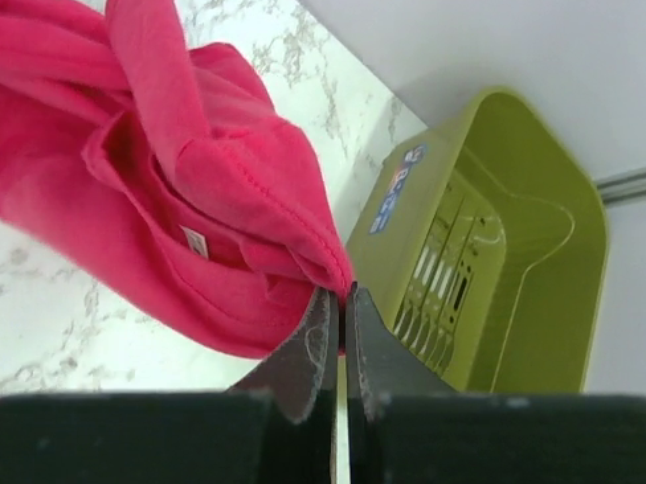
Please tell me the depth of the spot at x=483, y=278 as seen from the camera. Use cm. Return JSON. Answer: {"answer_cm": 70.0}
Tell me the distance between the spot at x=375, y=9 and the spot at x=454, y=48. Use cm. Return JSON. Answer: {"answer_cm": 10.3}
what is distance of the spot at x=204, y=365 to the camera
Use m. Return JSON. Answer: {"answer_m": 0.496}
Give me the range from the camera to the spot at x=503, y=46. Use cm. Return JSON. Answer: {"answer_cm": 55.7}
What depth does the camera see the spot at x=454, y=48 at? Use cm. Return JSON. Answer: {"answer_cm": 58.7}
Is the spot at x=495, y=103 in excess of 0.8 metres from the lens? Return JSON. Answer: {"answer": false}
